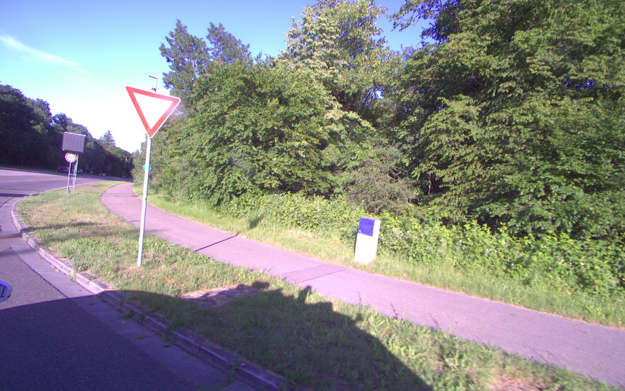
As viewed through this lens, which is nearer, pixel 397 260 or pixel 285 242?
pixel 397 260

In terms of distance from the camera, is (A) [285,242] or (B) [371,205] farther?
(B) [371,205]

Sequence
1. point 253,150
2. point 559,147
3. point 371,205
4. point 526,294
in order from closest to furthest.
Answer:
point 526,294, point 559,147, point 371,205, point 253,150

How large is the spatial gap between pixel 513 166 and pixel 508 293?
6.79 meters

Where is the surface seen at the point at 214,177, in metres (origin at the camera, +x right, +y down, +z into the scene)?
(-4.63, -1.21, 14.91)

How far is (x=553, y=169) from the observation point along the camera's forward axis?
9.36 metres

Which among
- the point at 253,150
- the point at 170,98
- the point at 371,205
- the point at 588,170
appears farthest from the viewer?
the point at 253,150

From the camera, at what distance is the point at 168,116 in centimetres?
539

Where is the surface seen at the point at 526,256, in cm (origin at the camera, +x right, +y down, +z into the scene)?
(493, 117, 745)

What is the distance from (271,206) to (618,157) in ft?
36.1

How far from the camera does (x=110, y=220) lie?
34.0ft

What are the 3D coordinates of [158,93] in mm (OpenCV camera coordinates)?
(-2556, -1754, 5281)

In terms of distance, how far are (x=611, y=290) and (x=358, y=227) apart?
5915 millimetres

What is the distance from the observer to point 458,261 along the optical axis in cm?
787

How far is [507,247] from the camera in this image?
785 cm

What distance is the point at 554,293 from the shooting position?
6397 millimetres

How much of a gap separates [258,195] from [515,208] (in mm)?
9582

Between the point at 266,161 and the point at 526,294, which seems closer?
the point at 526,294

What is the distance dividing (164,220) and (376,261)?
8.45 metres

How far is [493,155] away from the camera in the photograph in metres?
11.6

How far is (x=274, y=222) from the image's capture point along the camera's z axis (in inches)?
461

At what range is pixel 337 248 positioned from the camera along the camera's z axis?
30.4 ft

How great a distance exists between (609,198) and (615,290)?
278cm
